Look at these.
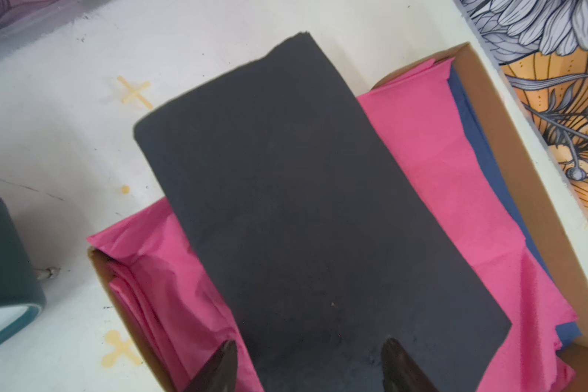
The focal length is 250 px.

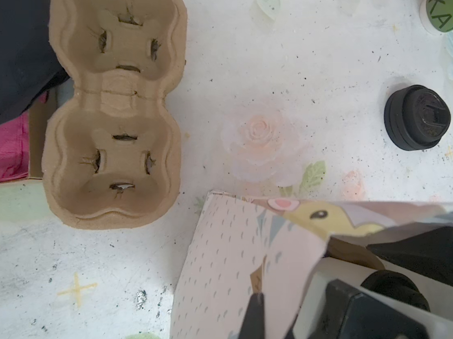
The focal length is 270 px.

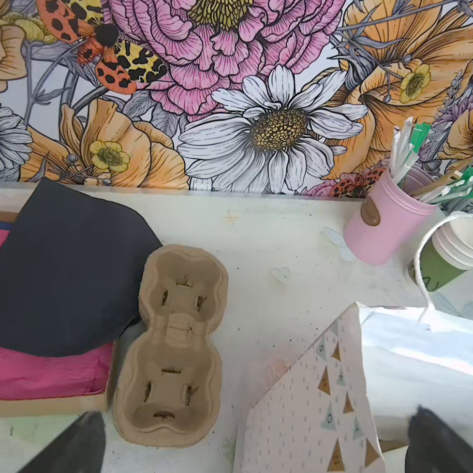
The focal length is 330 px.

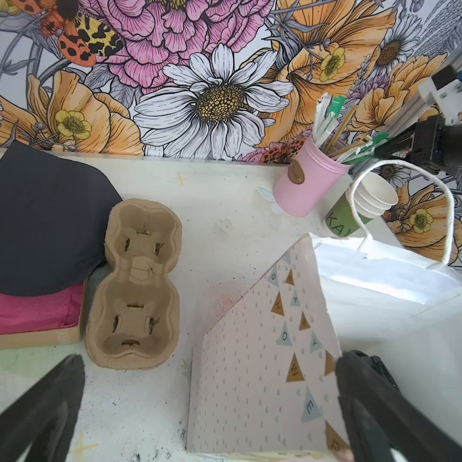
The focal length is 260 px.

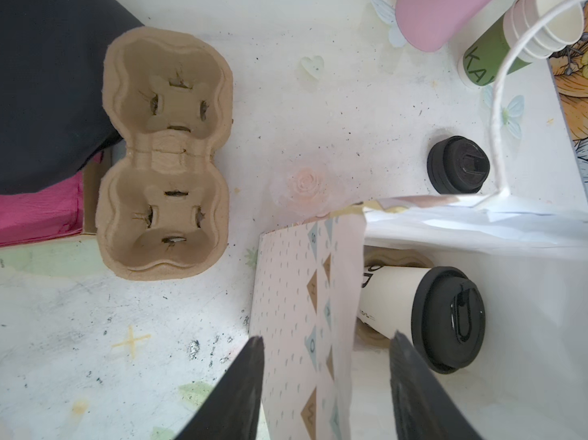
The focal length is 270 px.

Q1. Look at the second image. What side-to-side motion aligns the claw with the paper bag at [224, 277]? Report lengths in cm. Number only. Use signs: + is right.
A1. -2.2

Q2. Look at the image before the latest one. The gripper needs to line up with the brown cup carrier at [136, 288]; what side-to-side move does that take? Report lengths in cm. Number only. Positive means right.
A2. -9.4

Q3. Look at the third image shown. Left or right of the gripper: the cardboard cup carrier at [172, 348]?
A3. left

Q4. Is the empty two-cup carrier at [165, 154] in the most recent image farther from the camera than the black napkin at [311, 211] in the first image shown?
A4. Yes.

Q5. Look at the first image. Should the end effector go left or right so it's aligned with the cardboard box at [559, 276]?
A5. right

